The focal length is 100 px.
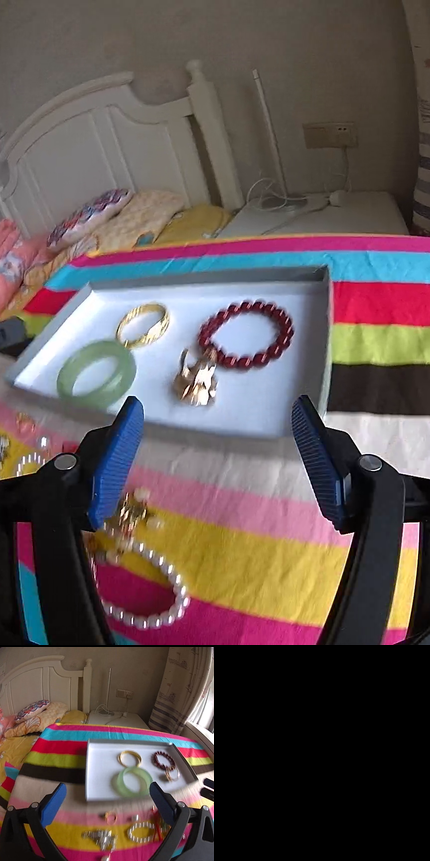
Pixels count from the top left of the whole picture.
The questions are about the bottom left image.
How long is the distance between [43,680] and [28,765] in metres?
1.001

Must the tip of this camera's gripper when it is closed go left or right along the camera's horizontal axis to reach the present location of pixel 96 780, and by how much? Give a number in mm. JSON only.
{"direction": "left", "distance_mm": 23}

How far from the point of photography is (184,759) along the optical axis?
249 mm

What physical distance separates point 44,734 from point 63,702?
0.762m

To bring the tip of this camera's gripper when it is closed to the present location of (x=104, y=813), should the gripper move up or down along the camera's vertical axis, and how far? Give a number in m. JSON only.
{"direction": "down", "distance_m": 0.069}

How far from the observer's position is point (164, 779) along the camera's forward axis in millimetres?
223

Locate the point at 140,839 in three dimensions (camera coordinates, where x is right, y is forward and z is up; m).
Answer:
(0.056, 0.119, -0.145)

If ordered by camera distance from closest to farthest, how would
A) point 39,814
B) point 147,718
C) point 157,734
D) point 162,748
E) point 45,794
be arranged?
point 39,814, point 45,794, point 162,748, point 157,734, point 147,718

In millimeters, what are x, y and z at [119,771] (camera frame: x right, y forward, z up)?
(29, 231, -40)

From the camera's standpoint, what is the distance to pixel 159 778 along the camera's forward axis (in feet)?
0.736

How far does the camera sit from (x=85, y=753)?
0.883ft

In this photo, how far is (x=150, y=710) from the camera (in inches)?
39.69

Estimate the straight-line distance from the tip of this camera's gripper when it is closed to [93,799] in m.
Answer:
0.043

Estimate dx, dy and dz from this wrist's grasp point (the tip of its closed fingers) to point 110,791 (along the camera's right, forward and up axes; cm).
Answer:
(0.7, 6.1, -3.8)

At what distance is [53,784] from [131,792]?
0.521ft

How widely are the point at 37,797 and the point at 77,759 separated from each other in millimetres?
137

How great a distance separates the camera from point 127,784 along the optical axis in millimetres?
204

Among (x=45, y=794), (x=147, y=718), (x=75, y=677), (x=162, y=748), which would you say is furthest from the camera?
(x=147, y=718)

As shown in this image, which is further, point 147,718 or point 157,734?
point 147,718

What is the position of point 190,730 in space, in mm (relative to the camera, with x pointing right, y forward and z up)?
(569, 508, 164)

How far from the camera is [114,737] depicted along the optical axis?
344mm

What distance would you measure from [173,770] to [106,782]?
0.650 ft

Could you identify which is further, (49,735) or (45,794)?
(49,735)

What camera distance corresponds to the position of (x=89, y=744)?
0.271 metres

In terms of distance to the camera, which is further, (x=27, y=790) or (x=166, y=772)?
(x=166, y=772)

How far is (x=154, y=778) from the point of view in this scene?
22.3cm

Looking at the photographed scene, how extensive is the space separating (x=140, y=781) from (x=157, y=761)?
0.089 meters
